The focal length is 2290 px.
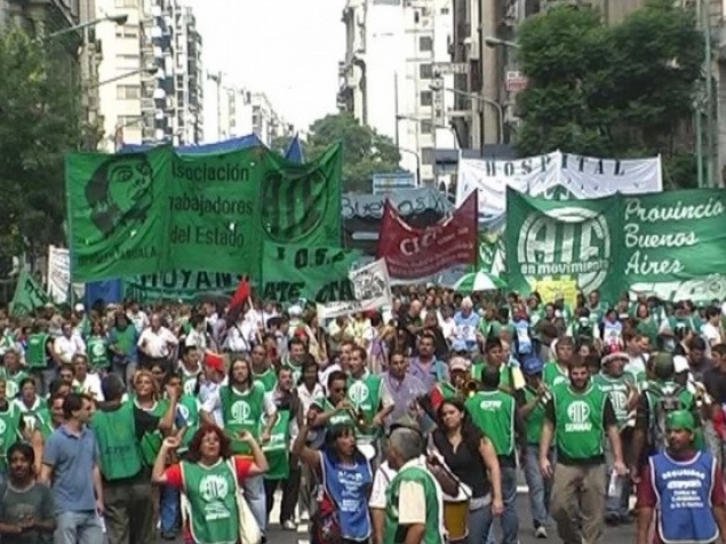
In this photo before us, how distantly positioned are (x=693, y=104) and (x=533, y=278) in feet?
95.3

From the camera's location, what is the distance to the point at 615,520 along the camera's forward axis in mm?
16766

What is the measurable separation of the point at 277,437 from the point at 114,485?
85.1 inches

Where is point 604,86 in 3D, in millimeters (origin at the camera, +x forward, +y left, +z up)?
(53126, -5589, 4304)

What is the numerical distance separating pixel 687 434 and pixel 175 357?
12739 millimetres

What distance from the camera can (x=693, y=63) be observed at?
51564mm

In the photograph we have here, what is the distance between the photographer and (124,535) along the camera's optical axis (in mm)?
13437

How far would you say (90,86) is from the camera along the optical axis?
5269 cm

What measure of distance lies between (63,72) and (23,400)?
33.2 meters

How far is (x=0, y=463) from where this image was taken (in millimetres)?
14273

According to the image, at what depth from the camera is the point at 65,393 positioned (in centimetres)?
1351

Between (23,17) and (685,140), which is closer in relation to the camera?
(685,140)

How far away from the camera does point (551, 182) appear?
37.3 meters

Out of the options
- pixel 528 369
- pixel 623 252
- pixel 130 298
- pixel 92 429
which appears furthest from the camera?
pixel 130 298

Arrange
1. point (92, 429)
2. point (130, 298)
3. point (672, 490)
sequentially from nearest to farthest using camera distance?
point (672, 490), point (92, 429), point (130, 298)

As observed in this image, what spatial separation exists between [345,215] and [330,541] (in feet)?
145

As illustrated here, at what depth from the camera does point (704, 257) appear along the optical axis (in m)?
23.4

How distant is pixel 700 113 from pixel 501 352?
107 feet

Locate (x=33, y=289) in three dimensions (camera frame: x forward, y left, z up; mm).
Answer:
(29452, 4229, -228)

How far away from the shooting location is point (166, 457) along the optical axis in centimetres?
1199

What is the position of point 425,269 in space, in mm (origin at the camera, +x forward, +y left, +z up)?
(27766, -761, 35)

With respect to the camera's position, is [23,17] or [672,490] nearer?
[672,490]
